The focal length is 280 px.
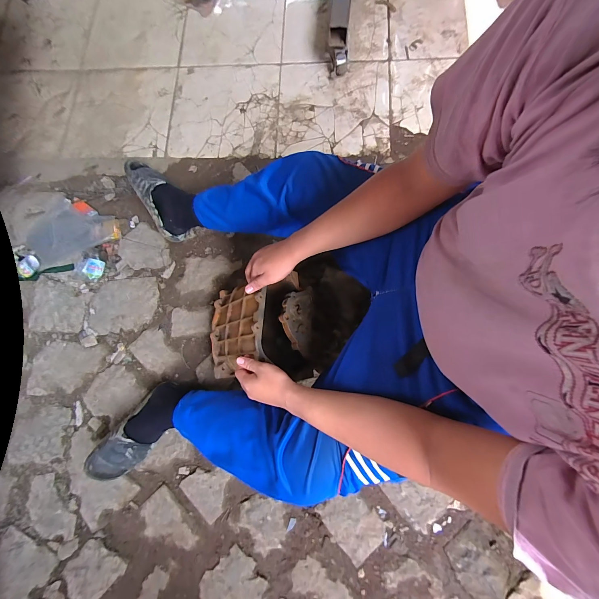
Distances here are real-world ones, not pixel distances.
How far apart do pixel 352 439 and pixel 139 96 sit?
4.369 feet

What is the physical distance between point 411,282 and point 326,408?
0.851ft

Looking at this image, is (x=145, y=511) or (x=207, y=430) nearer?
(x=207, y=430)

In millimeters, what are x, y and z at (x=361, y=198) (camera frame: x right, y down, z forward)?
(106, -174, 481)

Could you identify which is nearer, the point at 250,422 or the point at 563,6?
the point at 563,6

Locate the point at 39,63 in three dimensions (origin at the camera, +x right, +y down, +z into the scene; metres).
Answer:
(-1.005, -0.910, 1.079)

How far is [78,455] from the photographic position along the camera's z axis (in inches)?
32.67

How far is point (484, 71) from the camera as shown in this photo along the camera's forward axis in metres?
0.263

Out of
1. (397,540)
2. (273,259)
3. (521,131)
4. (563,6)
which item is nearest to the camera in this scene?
(563,6)

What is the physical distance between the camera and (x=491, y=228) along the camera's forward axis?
28.6cm

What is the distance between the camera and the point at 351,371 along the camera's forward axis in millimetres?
502

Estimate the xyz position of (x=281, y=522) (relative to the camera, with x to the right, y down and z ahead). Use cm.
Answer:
(-5.2, 63.7, 79.7)

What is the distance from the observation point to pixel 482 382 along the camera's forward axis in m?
0.329

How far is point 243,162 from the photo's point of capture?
1005 millimetres

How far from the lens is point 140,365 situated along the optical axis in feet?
2.897

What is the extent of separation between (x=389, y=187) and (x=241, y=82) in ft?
3.102

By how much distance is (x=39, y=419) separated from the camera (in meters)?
0.848

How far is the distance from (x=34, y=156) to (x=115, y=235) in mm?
465

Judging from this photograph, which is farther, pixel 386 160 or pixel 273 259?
pixel 386 160

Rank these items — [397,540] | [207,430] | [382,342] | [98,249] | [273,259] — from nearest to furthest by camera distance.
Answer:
[382,342]
[273,259]
[207,430]
[397,540]
[98,249]

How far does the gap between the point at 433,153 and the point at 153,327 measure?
0.884m

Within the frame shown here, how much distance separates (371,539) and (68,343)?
1.081m

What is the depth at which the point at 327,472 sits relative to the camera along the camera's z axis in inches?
18.61
